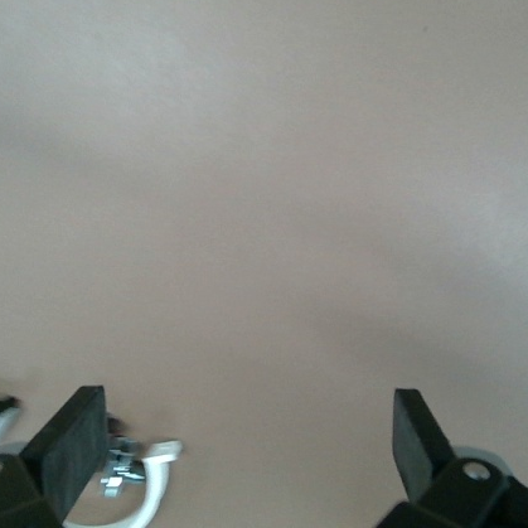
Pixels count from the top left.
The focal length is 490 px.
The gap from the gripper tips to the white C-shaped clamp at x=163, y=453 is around 0.364 metres.
